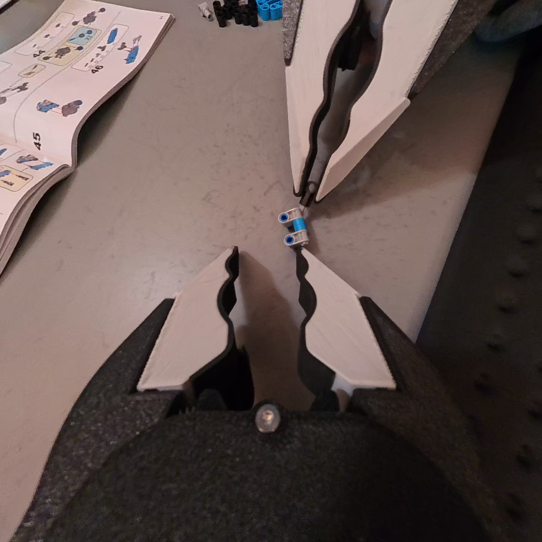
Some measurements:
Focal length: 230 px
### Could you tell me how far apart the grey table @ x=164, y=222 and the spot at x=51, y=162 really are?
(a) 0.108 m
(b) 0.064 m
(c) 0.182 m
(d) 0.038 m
(a)

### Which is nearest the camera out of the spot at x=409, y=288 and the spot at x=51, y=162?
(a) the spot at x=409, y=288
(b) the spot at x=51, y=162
(a)

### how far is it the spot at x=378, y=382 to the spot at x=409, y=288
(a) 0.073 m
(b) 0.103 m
(b)

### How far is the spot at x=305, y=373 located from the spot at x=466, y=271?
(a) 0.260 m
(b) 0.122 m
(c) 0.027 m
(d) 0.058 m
(b)

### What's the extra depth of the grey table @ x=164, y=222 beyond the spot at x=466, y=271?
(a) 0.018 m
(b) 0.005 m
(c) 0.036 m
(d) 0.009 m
(c)

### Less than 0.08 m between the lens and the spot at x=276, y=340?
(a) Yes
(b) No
(b)

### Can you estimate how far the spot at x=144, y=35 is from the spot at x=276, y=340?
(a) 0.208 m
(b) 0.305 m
(b)

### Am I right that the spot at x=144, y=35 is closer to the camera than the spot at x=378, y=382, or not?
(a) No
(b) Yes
(a)

